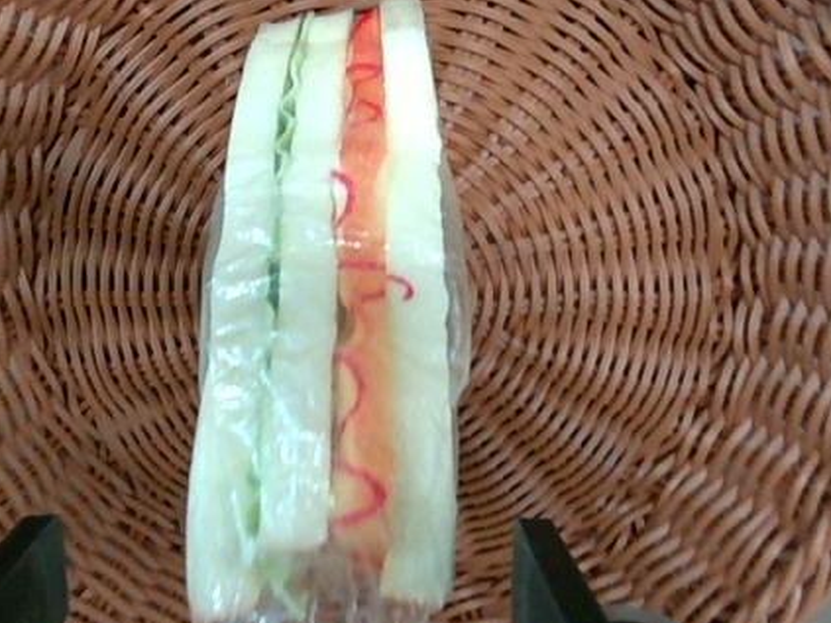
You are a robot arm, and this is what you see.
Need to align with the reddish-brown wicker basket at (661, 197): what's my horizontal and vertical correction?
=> Right 10.5 centimetres, up 6.7 centimetres
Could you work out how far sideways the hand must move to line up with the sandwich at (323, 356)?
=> Right 0.7 centimetres
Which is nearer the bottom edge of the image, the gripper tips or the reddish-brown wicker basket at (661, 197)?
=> The gripper tips
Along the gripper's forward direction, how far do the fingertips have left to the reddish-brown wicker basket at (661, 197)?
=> ~7.6 centimetres
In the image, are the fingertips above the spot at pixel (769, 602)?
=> Yes
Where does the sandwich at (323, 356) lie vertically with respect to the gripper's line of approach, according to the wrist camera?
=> Up 4.1 centimetres
